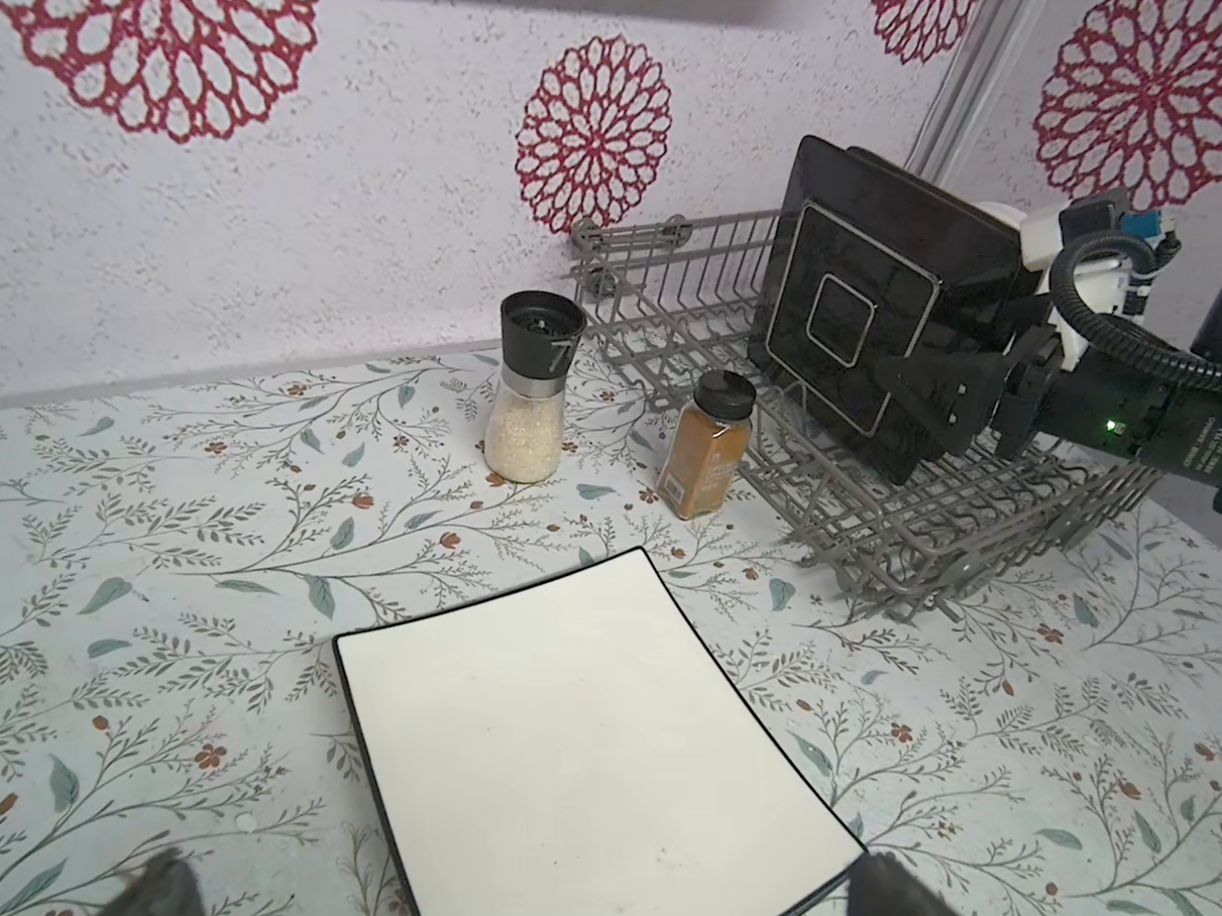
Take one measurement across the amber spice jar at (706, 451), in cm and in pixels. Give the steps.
Real size ≈ 11.4 cm
Opposite edges: (683, 519), (734, 372)
Apparent size = √((734 − 683)² + (519 − 372)²) = 156 px
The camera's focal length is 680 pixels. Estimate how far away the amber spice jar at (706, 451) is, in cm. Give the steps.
Depth = focal length × real size / apparent size = 680 × 11.4 / 156 = 49.7 cm
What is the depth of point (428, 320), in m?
0.701
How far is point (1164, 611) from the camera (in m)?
0.551
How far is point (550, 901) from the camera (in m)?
0.334
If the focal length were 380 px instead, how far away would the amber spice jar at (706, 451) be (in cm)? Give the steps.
Depth = focal length × real size / apparent size = 380 × 11.4 / 156 = 27.8 cm
